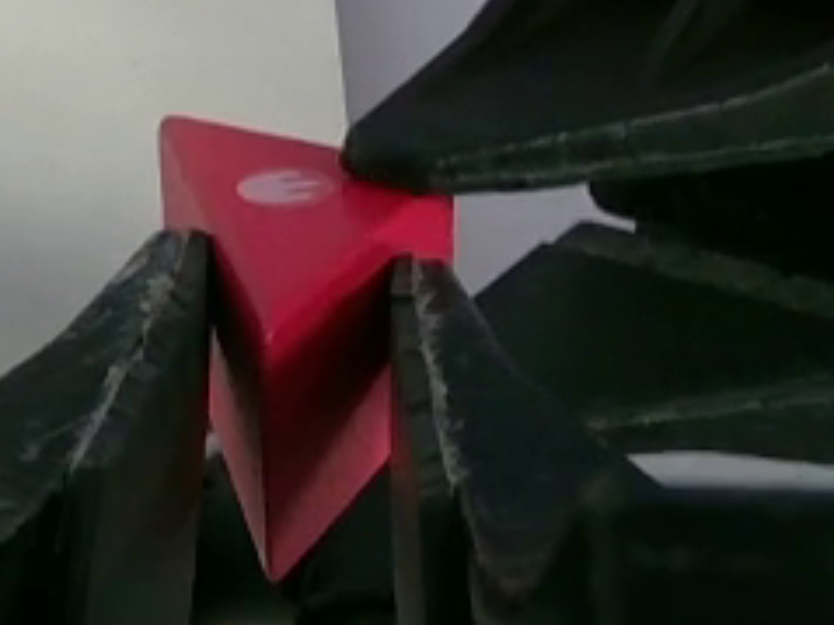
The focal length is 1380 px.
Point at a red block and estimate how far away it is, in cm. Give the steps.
Location: (305, 235)
Edge pixels: (307, 144), (307, 549)
Apparent size = 549 - 144 = 405 px
Physical size: about 4.5 cm
Depth = focal length * physical size / apparent size = 1380 * 4.5 / 405 = 15.3 cm
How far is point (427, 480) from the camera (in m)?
0.085
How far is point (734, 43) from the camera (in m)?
0.176
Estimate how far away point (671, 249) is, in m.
0.205
